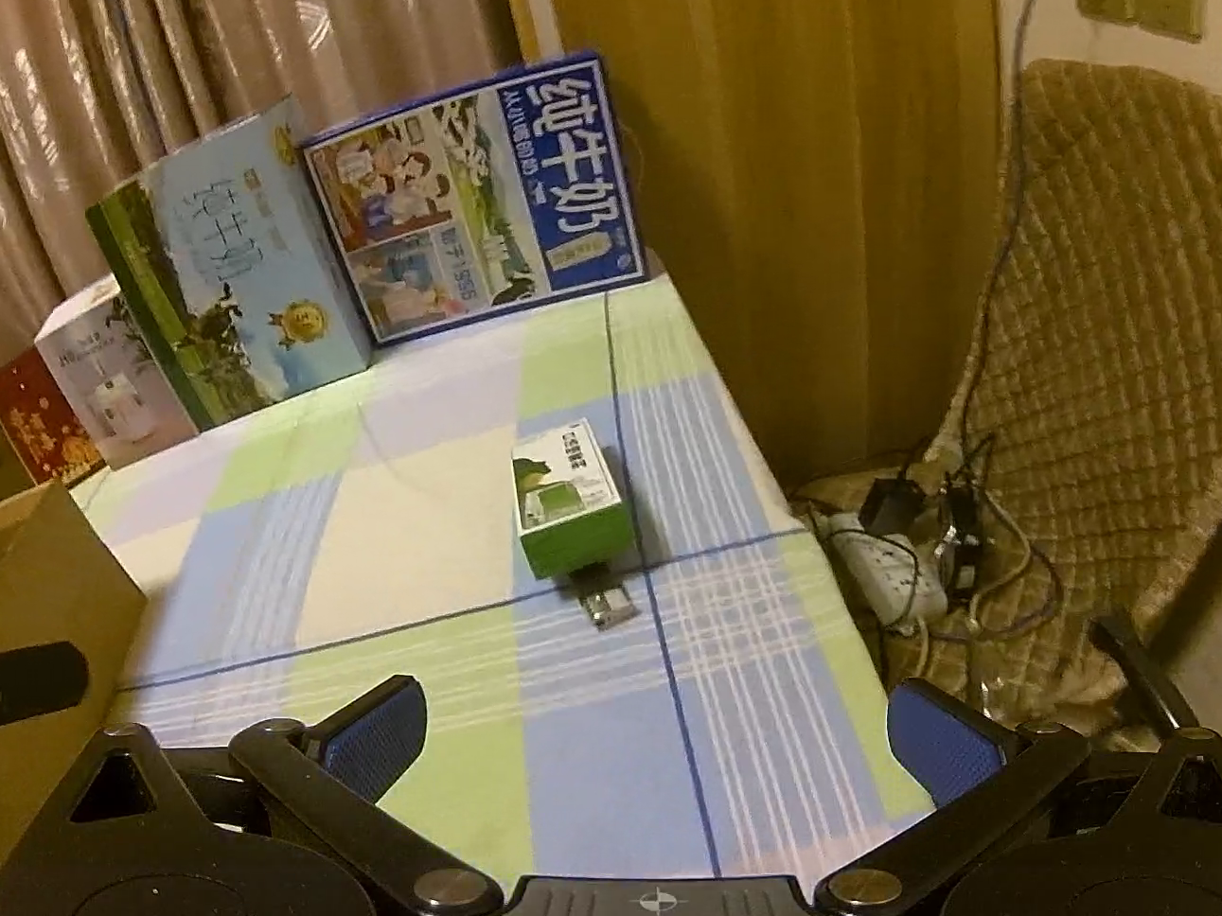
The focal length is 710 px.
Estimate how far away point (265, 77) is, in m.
1.107
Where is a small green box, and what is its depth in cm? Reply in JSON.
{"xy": [572, 514], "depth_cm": 36.0}
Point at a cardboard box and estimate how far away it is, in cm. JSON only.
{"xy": [72, 587], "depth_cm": 36.2}
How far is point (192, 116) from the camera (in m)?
1.083
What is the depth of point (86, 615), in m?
0.371
